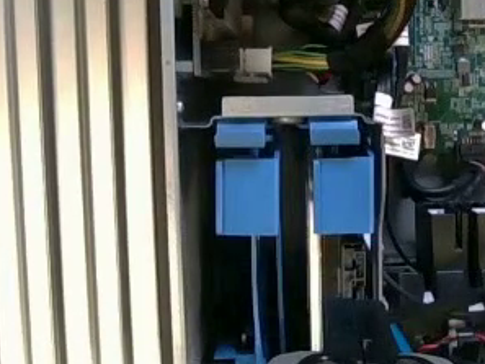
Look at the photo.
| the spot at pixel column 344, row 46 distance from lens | 0.28 meters |
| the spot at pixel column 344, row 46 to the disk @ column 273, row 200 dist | 0.10 meters |
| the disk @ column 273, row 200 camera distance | 0.22 meters |
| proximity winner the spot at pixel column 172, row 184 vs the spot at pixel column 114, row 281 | the spot at pixel column 172, row 184 |
